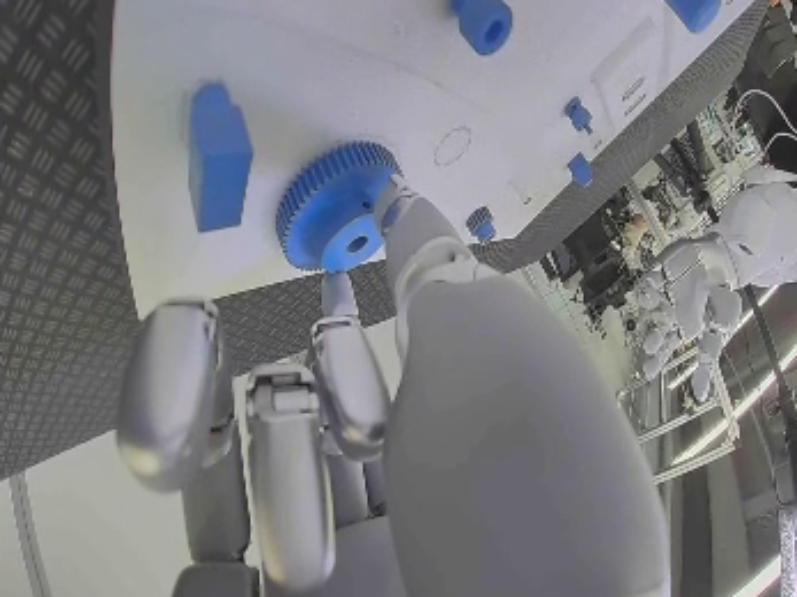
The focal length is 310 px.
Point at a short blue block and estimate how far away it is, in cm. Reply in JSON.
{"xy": [221, 154], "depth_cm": 5.5}
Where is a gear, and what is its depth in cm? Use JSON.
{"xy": [341, 207], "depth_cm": 11.8}
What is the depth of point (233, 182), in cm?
6.2
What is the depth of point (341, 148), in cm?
10.9
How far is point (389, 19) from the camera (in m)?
0.075
